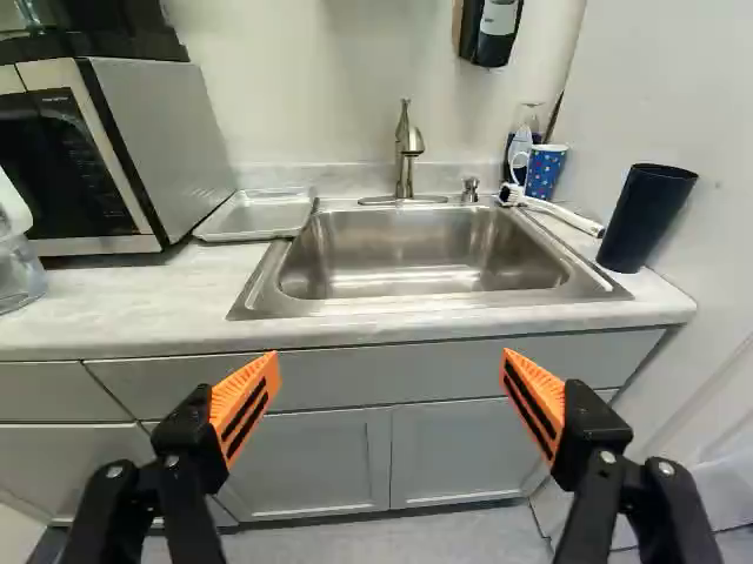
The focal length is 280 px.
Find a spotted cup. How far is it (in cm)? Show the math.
Pixel: (545, 172)
Edge pixels: (528, 167), (560, 173)
Span in the image = √((560 - 528)² + (173 - 167)²) = 33 px
Physical span ≈ 8.1 cm
Depth = focal length · physical span / span in the image = 280 · 8.1 / 33 = 68.7 cm
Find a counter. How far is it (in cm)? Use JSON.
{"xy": [130, 308], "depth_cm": 42.5}
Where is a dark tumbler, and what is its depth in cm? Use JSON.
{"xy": [644, 217], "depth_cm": 43.3}
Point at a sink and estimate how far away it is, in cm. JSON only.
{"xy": [412, 247], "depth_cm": 81.6}
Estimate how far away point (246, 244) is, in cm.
59.2
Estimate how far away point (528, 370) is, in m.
0.149
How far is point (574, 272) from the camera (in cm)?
49.8
